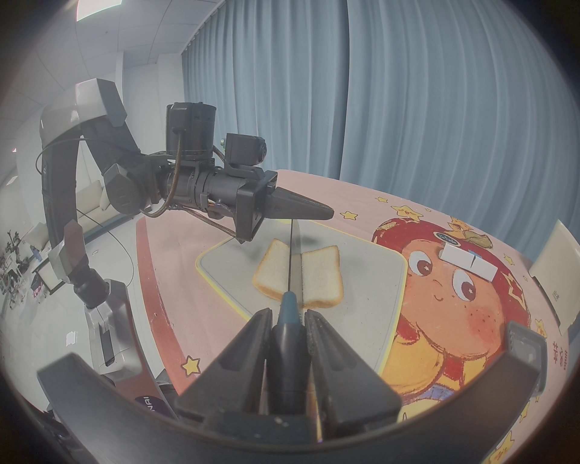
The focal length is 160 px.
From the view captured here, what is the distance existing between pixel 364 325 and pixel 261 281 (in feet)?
0.370

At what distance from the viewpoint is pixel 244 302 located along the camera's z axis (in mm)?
156

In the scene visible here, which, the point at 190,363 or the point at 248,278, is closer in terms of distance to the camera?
the point at 190,363

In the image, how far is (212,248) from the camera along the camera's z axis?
23.0 cm

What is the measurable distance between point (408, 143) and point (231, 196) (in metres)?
0.980

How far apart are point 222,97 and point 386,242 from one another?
2.143 m

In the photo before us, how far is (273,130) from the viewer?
1194mm

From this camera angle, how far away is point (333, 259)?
180 millimetres

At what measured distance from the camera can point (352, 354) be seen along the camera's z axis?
0.052 m

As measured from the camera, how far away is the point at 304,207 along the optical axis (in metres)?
0.166

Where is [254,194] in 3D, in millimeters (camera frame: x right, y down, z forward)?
(-29, -30, 122)

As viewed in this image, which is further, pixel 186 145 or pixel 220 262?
pixel 220 262

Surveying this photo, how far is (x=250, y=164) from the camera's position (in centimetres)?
14.4

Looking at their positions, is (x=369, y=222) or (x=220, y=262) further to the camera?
(x=369, y=222)

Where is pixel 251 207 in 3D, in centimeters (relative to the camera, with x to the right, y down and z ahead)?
(-3.2, -2.0, 12.6)

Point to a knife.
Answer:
(293, 260)

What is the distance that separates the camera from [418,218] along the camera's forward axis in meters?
0.307
